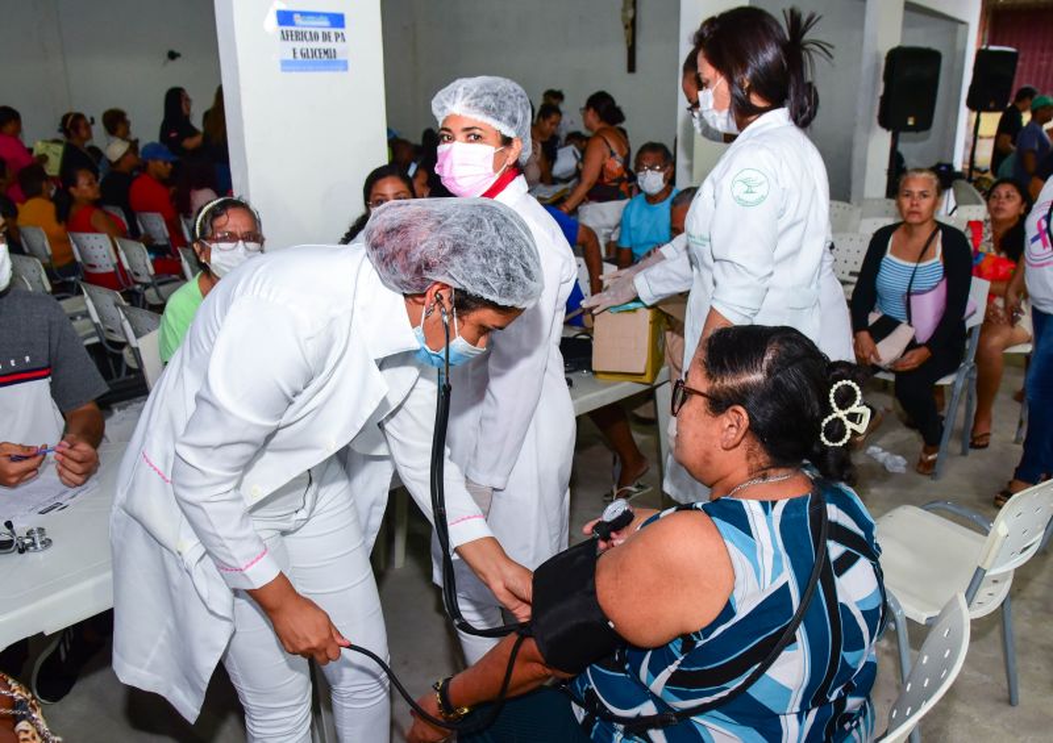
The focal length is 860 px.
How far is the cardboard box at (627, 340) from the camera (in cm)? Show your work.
Opposite edges: (639, 307), (639, 382)
Actual span ≈ 26.0 cm
Apparent span = 382 − 307 = 75 px
Depth = focal length × actual span / apparent span = 860 × 26.0 / 75 = 298.1 cm
